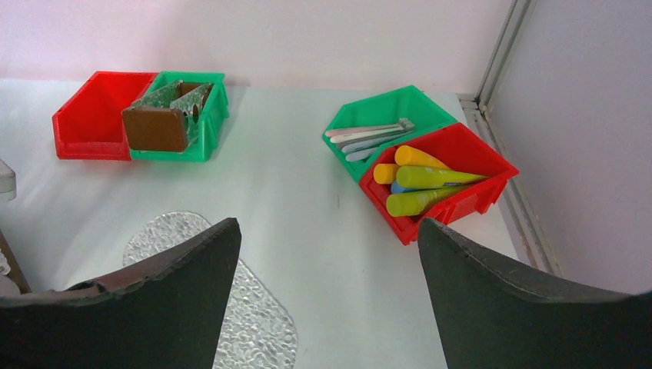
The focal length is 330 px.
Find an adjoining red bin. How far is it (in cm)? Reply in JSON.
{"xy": [451, 144], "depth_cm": 50.4}
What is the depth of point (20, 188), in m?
0.517
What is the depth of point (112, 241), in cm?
45.5
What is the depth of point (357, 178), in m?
0.490
